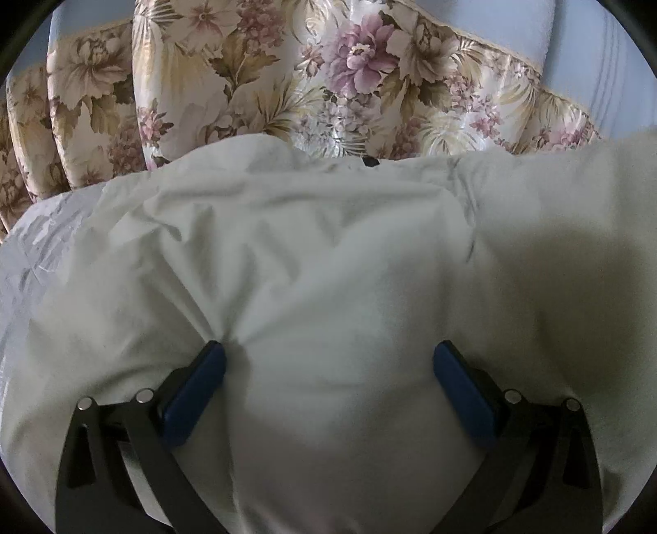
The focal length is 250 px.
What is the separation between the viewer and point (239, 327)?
114 millimetres

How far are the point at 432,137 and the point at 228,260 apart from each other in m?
0.41

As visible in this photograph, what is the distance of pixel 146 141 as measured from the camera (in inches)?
8.59

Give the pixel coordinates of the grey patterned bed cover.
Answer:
(37,242)

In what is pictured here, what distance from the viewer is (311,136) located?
1.118 ft

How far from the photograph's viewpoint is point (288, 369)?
0.340ft

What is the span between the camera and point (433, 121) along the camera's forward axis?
35.5 centimetres

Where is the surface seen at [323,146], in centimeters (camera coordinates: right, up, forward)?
(-0.9, 18.4, 34.3)

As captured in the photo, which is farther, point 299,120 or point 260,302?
point 299,120

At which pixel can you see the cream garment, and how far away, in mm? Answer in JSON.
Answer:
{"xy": [329, 255], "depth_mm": 134}

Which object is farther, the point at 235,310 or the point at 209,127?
the point at 209,127

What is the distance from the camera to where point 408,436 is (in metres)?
0.09

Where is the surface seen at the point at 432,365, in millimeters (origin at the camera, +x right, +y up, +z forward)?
(48, -44, 106)

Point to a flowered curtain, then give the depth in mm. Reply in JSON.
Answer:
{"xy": [288, 70], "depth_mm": 273}

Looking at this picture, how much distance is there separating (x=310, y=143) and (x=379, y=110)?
0.12 m

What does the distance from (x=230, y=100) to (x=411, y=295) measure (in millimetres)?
321

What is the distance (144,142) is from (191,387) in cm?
30.6

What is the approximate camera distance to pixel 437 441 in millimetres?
82

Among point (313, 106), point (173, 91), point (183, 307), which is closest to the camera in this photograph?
point (183, 307)

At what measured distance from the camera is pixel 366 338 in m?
0.11
